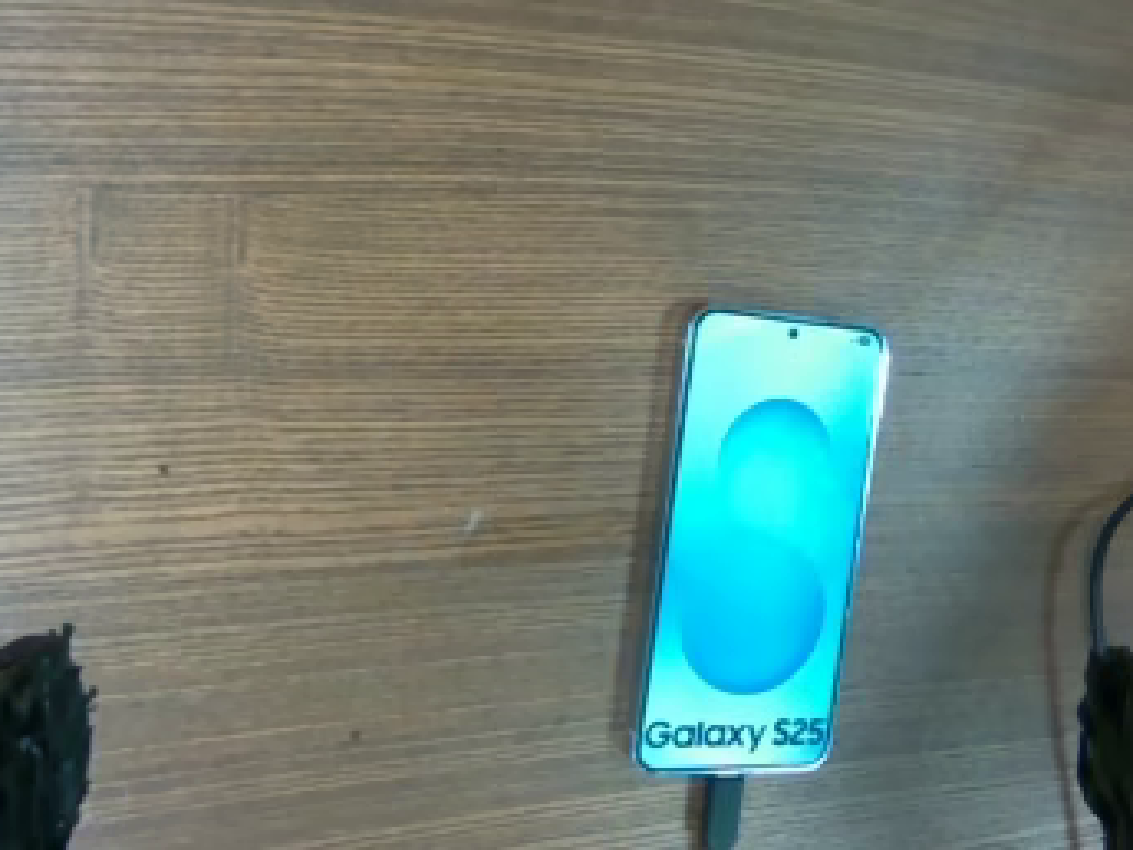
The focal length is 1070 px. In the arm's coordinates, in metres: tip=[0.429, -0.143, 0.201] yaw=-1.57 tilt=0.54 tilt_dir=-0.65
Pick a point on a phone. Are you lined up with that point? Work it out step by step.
Phone: pixel (782, 373)
Going straight down, the gripper lands at: (336, 421)
Offset right in the image ≈ 0.135 m
Offset up in the image ≈ 0.012 m
Image right, in the arm's axes = (cos(yaw), sin(yaw)) = (cos(-1.57), sin(-1.57)) = (0.001, -1.000)
Image up, in the arm's axes = (-sin(yaw), cos(yaw)) = (1.000, 0.001)
Move = offset right × image right + offset up × image up = 0.135 × (0.001, -1.000) + 0.012 × (1.000, 0.001) = (0.012, -0.135) m
New position = tip + move = (0.429, -0.143) + (0.012, -0.135) = (0.441, -0.278) m
Length of the move = √(0.012² + (-0.135)²) = 0.136 m
Lined up (within 0.02 m)? 0.136 ≥ 0.02, so no
